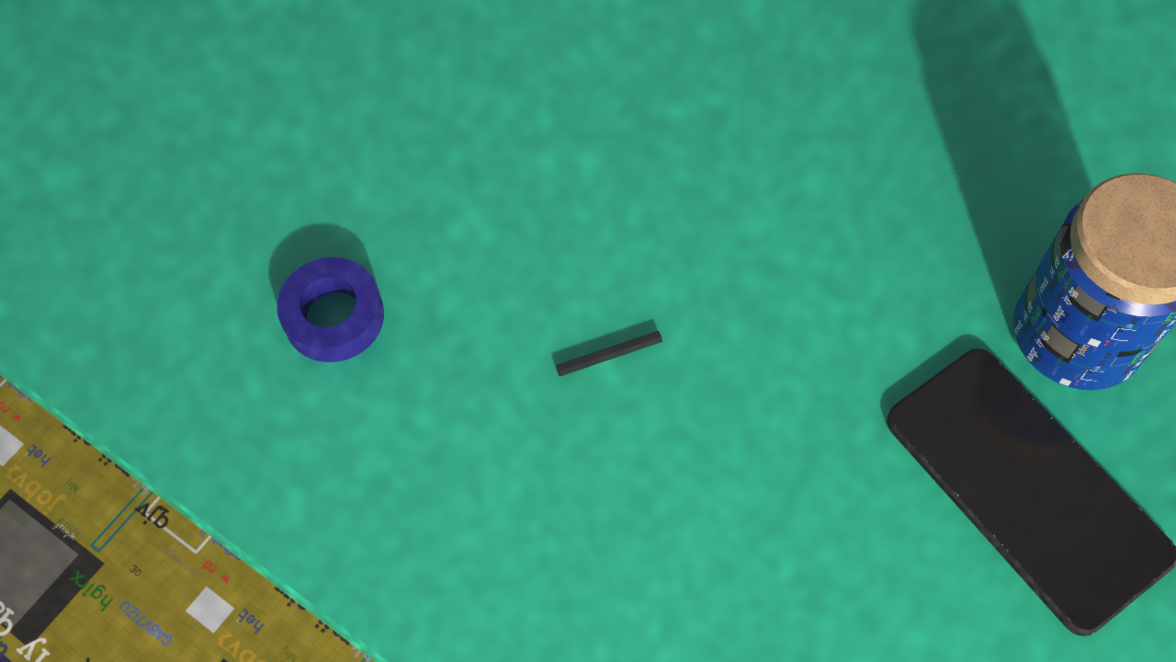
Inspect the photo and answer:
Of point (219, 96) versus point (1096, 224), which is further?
point (219, 96)

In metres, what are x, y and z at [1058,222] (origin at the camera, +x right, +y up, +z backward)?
(0.277, 0.064, -0.794)

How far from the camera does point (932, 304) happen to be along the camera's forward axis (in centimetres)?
77.2

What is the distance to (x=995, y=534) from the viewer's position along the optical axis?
0.70 metres

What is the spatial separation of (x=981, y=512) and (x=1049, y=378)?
0.09 m

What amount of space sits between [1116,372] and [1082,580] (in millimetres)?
113

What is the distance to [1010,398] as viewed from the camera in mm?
736

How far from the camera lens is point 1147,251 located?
0.65 meters

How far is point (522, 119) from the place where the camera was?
834mm

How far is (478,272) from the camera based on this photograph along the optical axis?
787 millimetres

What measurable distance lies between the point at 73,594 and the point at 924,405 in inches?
45.62

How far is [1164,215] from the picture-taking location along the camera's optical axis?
66.1cm

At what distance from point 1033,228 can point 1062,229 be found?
0.11 metres

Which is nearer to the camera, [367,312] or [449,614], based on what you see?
[449,614]

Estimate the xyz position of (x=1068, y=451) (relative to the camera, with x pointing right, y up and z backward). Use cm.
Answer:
(25.8, -6.5, -72.2)

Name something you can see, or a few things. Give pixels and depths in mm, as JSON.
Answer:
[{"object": "jar", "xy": [1103, 285], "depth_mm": 656}]

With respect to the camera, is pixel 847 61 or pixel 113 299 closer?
pixel 113 299

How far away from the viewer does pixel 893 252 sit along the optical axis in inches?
31.00
